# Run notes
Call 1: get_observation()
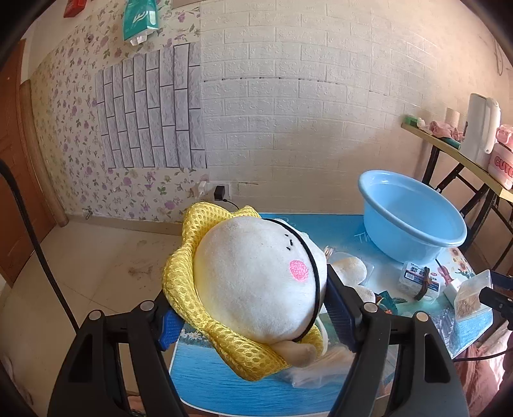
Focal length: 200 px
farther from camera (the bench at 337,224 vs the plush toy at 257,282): the bench
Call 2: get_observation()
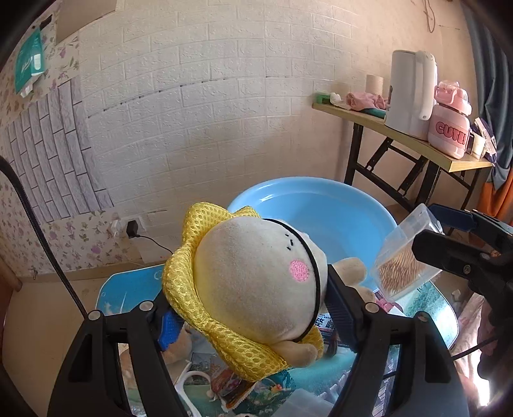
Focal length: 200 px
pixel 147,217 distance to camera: 770 mm
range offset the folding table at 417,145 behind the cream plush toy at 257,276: 226 mm
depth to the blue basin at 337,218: 350 mm
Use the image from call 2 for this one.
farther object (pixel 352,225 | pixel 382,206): pixel 352,225
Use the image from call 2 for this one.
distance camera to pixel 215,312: 78 mm
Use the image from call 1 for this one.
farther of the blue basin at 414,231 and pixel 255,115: pixel 255,115
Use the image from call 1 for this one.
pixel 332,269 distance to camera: 100 mm
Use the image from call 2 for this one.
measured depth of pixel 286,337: 76 mm
